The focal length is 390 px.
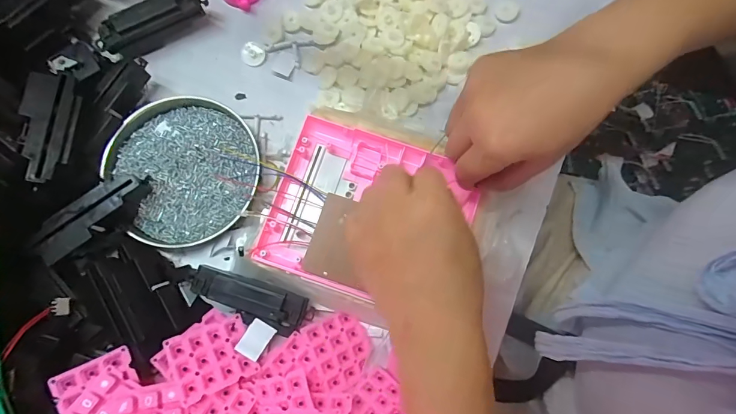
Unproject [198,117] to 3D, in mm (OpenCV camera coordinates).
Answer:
(-158, -83, 365)

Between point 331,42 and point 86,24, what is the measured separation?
0.807 feet

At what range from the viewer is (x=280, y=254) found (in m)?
0.324

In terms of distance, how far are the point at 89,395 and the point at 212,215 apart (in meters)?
0.157

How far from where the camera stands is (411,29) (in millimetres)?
385

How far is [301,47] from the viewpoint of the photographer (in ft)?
1.297

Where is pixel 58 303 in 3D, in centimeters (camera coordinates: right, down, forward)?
(-24.1, 7.6, 30.5)

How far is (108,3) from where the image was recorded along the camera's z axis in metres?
0.403

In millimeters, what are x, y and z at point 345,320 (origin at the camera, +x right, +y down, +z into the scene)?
(-20, 99, 342)

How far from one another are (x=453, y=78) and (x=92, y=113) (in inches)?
13.05

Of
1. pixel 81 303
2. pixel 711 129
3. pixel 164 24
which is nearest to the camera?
pixel 81 303

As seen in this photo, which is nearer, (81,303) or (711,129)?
(81,303)

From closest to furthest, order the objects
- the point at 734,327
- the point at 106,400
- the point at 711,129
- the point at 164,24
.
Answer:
1. the point at 734,327
2. the point at 106,400
3. the point at 164,24
4. the point at 711,129

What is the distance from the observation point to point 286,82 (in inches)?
15.39

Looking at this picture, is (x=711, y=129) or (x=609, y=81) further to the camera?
(x=711, y=129)

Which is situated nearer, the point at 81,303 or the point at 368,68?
the point at 81,303

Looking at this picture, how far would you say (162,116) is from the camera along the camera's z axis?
1.213 ft

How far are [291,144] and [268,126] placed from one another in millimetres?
29

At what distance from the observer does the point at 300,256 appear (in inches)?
12.85

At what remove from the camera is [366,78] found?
38.4cm

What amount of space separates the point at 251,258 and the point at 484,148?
0.199 meters

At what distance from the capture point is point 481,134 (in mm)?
244

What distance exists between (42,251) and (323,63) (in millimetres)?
289
